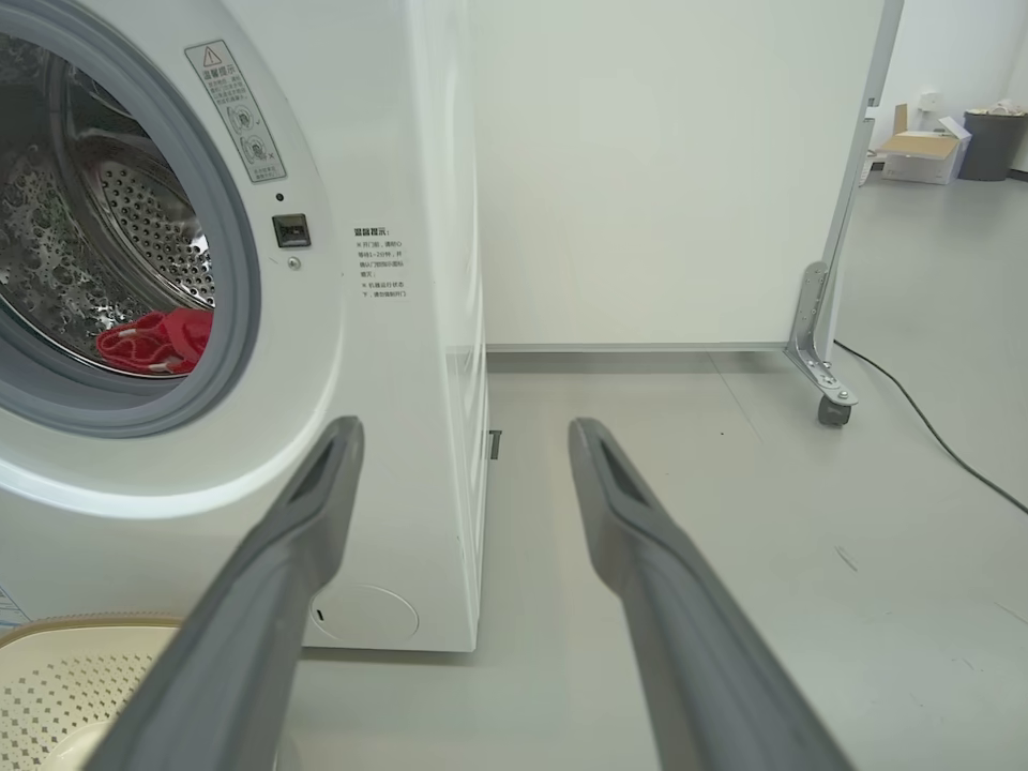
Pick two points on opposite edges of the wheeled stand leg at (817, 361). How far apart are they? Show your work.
Real size ≈ 24.6 cm
Opposite edges: (801, 287), (832, 425)
Apparent size = √((832 - 801)² + (425 - 287)²) = 141 px
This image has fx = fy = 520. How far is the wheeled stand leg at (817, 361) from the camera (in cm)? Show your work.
Distance = focal length × real size / apparent size = 520 × 24.6 / 141 = 90.7 cm
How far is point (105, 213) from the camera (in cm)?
69.6
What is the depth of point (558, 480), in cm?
79.7
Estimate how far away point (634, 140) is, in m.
0.793
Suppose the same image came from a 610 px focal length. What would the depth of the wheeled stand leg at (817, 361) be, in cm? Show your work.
Distance = focal length × real size / apparent size = 610 × 24.6 / 141 = 106.4 cm
